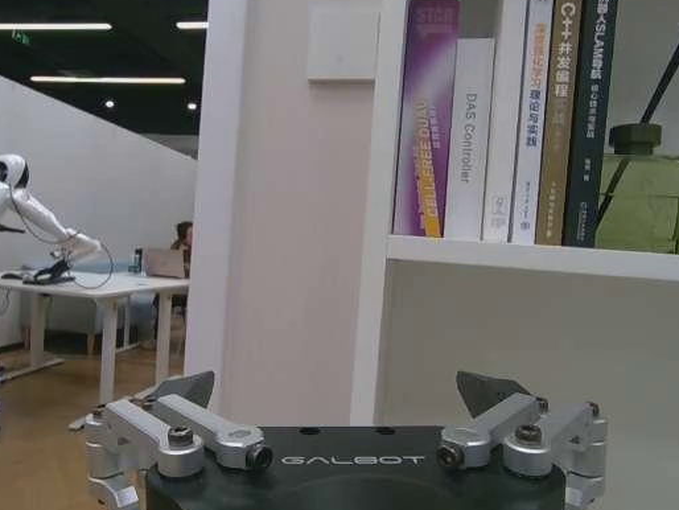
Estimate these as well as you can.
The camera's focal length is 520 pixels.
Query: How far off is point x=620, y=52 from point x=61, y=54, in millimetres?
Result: approximately 7301 millimetres
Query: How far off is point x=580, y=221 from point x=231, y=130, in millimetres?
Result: approximately 421 millimetres
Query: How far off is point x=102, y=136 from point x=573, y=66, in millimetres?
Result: approximately 5101 millimetres
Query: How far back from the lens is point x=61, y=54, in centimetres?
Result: approximately 634.8 centimetres
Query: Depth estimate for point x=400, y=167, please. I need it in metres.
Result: approximately 0.447 metres
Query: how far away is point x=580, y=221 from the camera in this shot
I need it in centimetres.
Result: approximately 42.2 centimetres
